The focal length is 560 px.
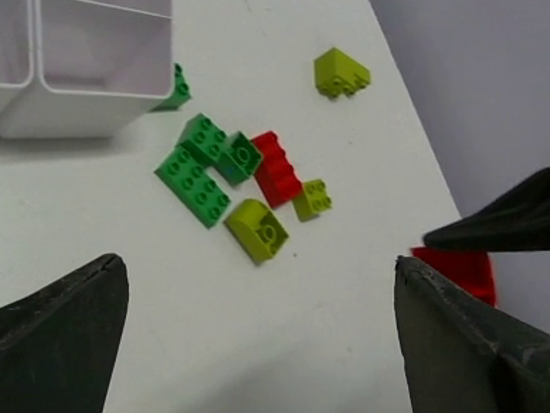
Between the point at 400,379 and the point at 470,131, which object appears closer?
the point at 400,379

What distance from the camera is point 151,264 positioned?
0.406 meters

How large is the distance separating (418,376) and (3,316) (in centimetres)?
8.3

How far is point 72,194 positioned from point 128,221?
0.044 m

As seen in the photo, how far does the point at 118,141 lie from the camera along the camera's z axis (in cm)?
42.0

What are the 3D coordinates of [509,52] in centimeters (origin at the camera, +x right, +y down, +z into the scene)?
(31.6, -20.8, 75.3)

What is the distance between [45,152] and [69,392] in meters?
0.298

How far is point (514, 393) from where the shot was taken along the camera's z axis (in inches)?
2.83

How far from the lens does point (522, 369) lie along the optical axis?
74 millimetres

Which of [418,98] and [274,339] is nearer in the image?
[274,339]

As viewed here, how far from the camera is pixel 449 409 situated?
99 millimetres

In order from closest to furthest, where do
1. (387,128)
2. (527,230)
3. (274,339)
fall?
(527,230)
(274,339)
(387,128)

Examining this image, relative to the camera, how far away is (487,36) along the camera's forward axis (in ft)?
2.510

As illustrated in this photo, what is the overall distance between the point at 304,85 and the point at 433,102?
0.295 meters

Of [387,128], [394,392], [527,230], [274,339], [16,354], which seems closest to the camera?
[16,354]

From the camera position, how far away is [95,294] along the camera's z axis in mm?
125

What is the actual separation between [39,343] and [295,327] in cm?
40.5

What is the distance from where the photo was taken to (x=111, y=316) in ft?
0.447

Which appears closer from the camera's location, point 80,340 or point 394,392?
point 80,340

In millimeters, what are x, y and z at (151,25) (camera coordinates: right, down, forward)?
(-81, -118, 366)

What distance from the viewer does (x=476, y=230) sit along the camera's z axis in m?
0.239

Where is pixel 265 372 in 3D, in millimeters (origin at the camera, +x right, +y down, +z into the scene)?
(-7, 132, 449)

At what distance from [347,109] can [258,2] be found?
0.158 m
